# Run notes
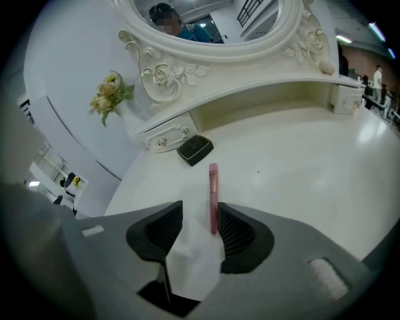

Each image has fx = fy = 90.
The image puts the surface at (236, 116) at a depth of 254mm.
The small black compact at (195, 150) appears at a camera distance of 187mm.
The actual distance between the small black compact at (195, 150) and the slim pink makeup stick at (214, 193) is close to 95mm.
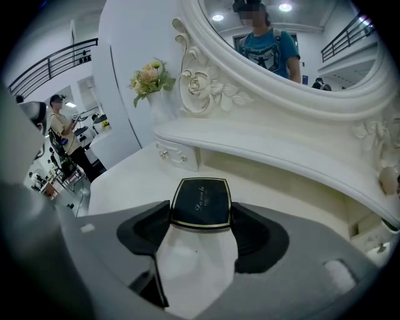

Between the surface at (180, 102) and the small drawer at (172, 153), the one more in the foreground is the small drawer at (172, 153).
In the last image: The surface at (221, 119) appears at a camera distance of 237mm.
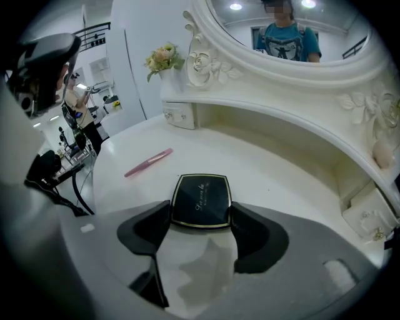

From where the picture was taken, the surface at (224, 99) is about 156mm away.
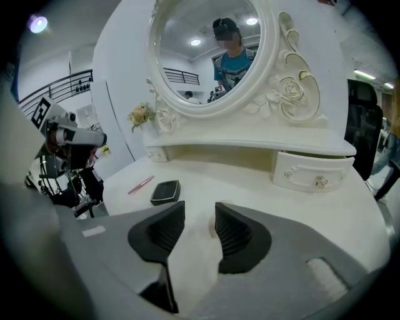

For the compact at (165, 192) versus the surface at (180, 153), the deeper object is the surface at (180, 153).
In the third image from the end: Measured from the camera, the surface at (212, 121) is 236mm away.
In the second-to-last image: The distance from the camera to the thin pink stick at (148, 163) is 171mm.
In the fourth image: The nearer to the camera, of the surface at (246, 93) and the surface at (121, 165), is the surface at (246, 93).
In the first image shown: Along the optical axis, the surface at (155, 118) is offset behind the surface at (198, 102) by 71mm.
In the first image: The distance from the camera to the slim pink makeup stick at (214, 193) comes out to 122mm.
